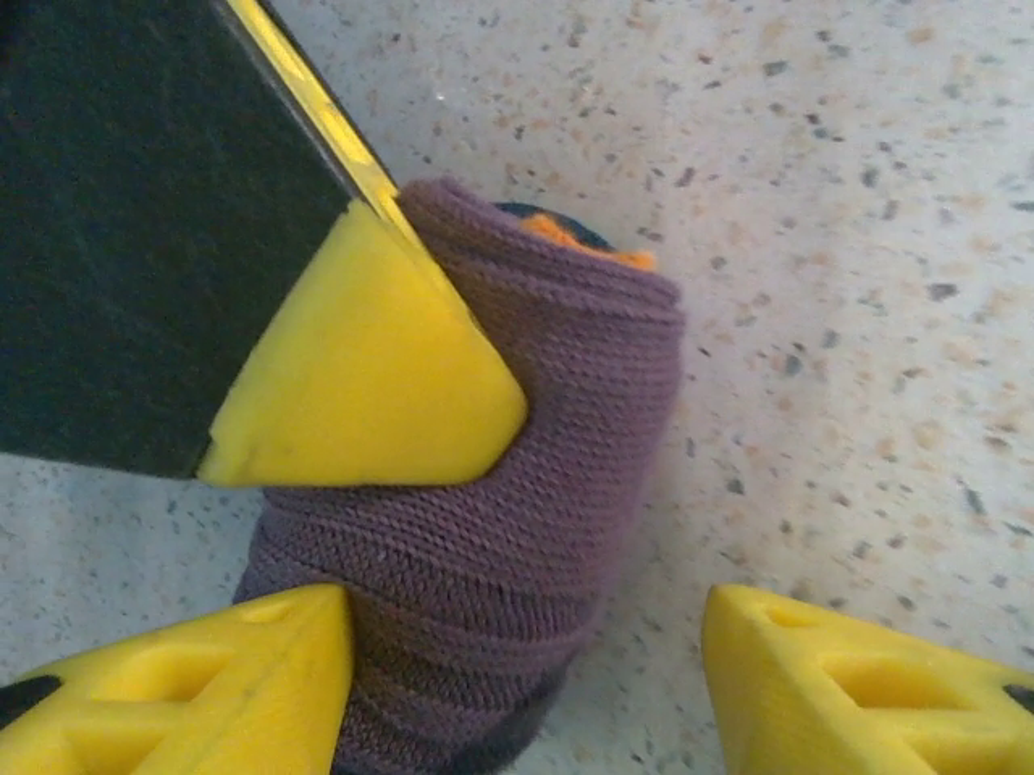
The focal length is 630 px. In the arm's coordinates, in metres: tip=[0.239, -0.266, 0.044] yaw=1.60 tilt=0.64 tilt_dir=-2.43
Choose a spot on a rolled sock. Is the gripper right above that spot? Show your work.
Rolled sock: pixel (501, 533)
Spot straight below the gripper: (525, 617)
Gap right in the picture ≈ 0.000 m
Gap up in the picture ≈ 0.014 m
Picture right, in the arm's axes = (cos(yaw), sin(yaw)) = (cos(1.60), sin(1.60)) = (-0.029, 1.000)
Picture up, in the arm's axes = (-sin(yaw), cos(yaw)) = (-1.000, -0.029)
Move = gap right * picture right + gap up * picture up = 0.000 * (-0.029, 1.000) + 0.014 * (-1.000, -0.029) = (-0.014, 0.000) m
New position = tip + move = (0.239, -0.266) + (-0.014, 0.000) = (0.225, -0.266) m
Length of the move = sqrt((-0.014)^2 + 0.000^2) = 0.014 m
Lined up (within 0.02 m)? 0.014 < 0.02, so yes
